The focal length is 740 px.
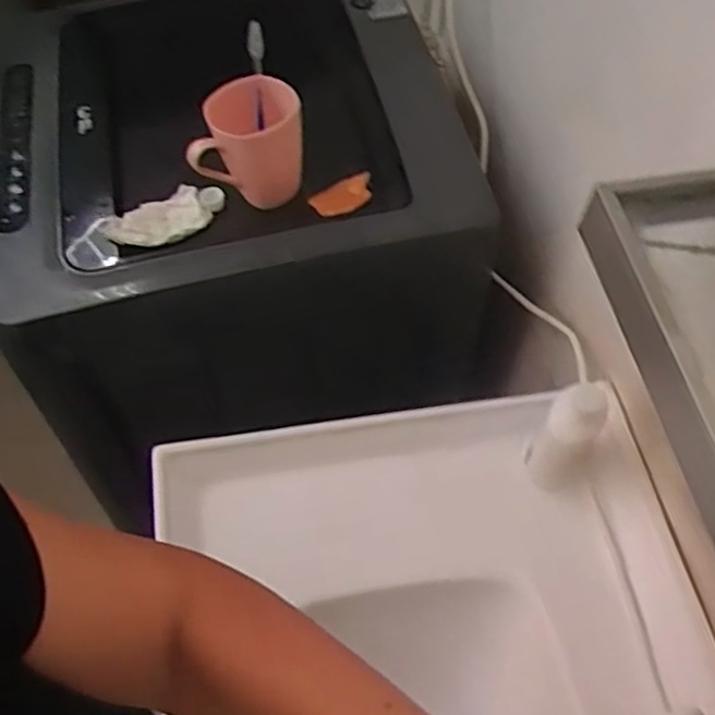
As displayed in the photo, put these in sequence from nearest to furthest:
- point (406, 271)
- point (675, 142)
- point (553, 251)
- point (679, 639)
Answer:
point (679, 639)
point (675, 142)
point (406, 271)
point (553, 251)

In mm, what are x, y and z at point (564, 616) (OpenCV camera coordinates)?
(185, 231, 657)

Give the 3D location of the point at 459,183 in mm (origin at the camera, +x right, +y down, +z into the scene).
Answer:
(121, -207, 876)

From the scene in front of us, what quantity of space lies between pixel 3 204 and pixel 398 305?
435 millimetres

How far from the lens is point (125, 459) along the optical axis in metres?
0.856

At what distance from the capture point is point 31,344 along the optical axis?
73.7cm

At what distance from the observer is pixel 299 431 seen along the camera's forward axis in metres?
0.715

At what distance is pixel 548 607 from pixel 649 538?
0.111 m

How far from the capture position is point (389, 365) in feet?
2.932

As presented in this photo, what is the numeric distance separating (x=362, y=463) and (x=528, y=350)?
1.005 feet

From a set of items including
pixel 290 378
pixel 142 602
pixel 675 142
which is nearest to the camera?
pixel 142 602

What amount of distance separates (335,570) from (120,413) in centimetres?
31.4

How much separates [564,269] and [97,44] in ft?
2.483

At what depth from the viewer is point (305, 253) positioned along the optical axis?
0.740 m

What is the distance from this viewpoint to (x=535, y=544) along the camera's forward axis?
2.256ft

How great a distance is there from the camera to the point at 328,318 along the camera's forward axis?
32.18 inches

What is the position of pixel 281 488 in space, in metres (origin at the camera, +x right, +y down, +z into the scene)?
(-0.072, 0.125, 0.699)

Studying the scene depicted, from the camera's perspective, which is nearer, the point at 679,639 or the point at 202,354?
the point at 679,639

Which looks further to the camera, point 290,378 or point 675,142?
point 290,378

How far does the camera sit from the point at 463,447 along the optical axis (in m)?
0.729

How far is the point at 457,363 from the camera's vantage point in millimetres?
911

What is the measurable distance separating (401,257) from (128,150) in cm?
74.4

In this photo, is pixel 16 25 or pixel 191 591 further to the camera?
pixel 16 25
